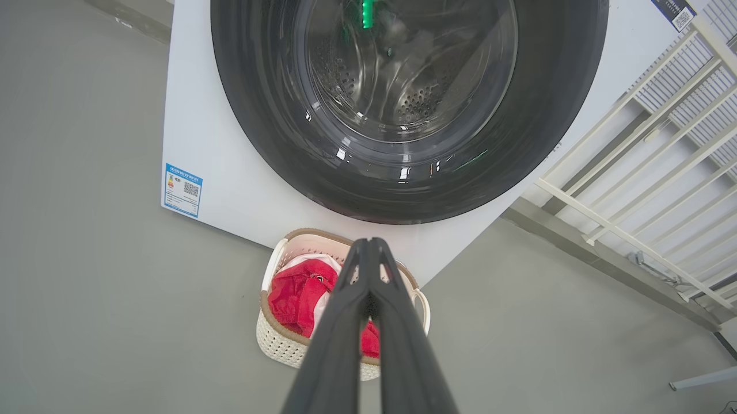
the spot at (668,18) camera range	34 centimeters
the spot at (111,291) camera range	46 centimeters
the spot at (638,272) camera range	176 centimeters
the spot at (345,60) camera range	44 centimeters
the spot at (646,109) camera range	129 centimeters
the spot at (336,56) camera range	43 centimeters
